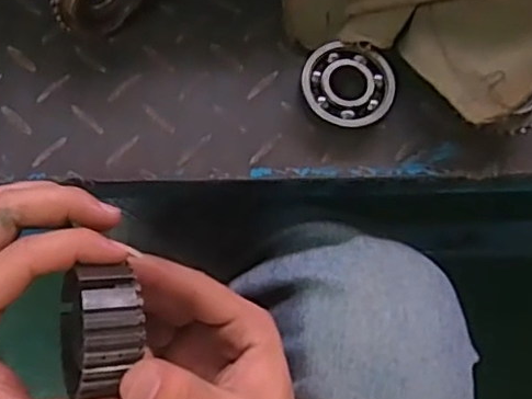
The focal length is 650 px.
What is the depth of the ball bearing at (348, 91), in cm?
37.0
